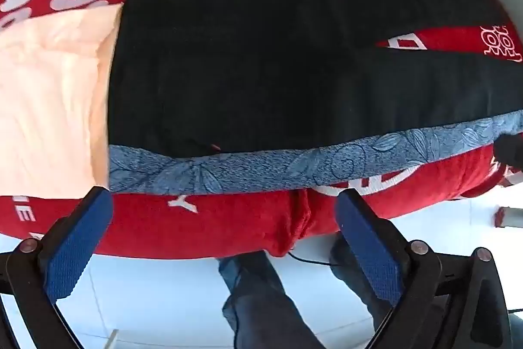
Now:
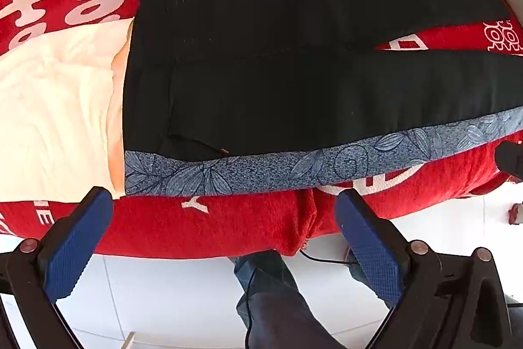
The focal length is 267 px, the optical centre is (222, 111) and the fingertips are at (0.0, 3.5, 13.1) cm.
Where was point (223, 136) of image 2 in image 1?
[213, 132]
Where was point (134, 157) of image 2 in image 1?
[119, 152]
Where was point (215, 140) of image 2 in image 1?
[205, 136]
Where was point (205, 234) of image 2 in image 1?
[192, 233]
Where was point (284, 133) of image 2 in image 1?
[279, 129]
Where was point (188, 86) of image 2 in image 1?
[178, 77]
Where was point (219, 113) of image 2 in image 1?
[210, 107]
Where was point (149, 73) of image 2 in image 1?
[135, 62]
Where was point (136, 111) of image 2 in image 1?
[121, 102]
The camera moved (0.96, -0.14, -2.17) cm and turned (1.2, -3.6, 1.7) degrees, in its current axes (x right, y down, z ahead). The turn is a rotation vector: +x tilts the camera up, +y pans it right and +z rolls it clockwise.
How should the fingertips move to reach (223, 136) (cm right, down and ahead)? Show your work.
In image 1: (213, 132)
Lens distortion: small
Without the rotation = (213, 132) rotated by (-1.2, 3.6, -1.7) degrees = (230, 138)
Disparity in x = 230 − 223 = 7 px, too small to triangulate
Depth by eye ≈ 32.6 cm
Right of the camera = (x − centre x) × depth / focal length = (223 − 222) × 32.6 / 267 = 0.1 cm
Down from the camera = (y − centre y) × depth / focal length = (136 − 111) × 32.6 / 267 = 3.1 cm
From the fingertips = (right, down, depth) − fingertips = (0.1, 3.1, 32.6) − (0.0, 3.5, 13.1) = (0.1, -0.4, 19.5) cm
If I closed now, would that point be between the fingertips? no
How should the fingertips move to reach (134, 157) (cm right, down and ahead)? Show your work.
In image 1: (119, 152)
Lens distortion: small
Without the rotation = (119, 152) rotated by (-1.2, 3.6, -1.7) degrees = (139, 160)
Disparity in x = 139 − 134 = 5 px, too small to triangulate
Depth by eye ≈ 32.1 cm
Right of the camera ≈ -11.1 cm
Down from the camera ≈ 5.9 cm
From the fingertips = (right, down, depth) − fingertips = (-11.1, 5.9, 32.1) − (0.0, 3.5, 13.1) = (-11.1, 2.4, 19.0) cm
If I closed now, would that point be between the fingertips? no
